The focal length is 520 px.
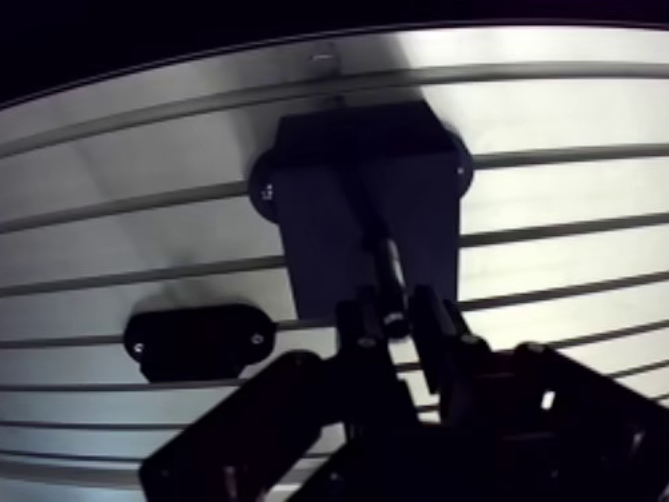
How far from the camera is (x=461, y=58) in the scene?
0.24 m

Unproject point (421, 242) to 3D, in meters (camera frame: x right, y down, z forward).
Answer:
(0.036, -0.004, 0.213)

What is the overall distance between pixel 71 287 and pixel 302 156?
203 mm

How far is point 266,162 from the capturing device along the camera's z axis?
10.17 inches

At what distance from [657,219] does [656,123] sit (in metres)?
0.07

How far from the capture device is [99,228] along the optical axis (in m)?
0.28

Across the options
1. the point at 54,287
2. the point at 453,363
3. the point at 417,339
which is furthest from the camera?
the point at 54,287

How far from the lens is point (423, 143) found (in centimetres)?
20.1

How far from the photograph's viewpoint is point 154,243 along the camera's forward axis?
0.951 ft

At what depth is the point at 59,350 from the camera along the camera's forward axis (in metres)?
0.34

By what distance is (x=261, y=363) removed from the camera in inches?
13.82

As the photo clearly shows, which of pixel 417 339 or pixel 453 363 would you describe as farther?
pixel 417 339

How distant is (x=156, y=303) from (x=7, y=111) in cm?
15.4

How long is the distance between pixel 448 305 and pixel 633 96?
0.19m

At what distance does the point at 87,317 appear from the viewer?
0.32 metres

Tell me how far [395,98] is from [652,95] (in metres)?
0.15

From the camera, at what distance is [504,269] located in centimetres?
30.8

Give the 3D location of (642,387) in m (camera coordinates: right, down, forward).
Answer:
(0.277, 0.120, 0.386)

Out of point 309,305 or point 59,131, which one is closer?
point 309,305

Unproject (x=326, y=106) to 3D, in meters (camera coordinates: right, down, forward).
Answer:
(-0.004, -0.072, 0.249)

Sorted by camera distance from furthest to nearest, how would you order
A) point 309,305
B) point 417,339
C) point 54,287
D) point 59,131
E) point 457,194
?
point 54,287 → point 59,131 → point 309,305 → point 457,194 → point 417,339

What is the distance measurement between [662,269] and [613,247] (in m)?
0.06

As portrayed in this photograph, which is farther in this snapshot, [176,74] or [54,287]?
[54,287]
